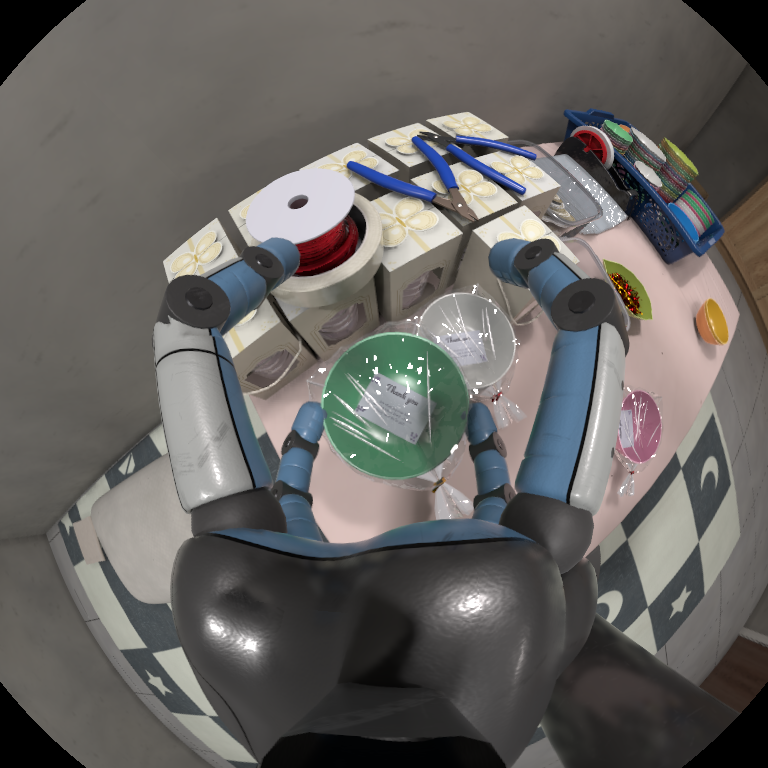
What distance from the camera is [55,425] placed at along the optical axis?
325 millimetres

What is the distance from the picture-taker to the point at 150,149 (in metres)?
0.156

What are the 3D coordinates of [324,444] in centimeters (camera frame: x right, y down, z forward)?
(-6.1, 6.2, 29.3)

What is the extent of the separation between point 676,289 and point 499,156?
41.8cm

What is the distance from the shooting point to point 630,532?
20.36 inches

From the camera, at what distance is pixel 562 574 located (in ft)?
0.136

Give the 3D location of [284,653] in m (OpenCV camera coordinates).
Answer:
(-0.013, 0.034, 0.025)

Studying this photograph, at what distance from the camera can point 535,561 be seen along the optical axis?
26mm

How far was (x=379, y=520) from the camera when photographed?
0.904 feet

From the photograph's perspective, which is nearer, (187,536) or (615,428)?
(615,428)

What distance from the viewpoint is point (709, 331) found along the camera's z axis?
26.2cm

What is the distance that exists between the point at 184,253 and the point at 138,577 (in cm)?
78.5

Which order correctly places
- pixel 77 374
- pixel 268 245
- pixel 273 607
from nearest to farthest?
pixel 273 607
pixel 268 245
pixel 77 374

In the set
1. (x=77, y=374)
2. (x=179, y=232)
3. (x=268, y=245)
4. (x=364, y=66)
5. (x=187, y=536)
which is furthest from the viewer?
(x=187, y=536)

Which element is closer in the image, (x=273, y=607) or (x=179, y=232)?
(x=273, y=607)

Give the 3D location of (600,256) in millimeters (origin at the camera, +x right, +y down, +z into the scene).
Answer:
(328, -193, 329)

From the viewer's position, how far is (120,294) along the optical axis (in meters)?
0.277

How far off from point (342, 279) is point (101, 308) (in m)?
0.386

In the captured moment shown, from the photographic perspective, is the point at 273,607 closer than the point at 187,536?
Yes

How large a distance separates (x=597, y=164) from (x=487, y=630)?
0.607 metres

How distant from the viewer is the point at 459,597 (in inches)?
0.91

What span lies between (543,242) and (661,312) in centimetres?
46.1

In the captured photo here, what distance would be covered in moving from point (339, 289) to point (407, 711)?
0.195 metres
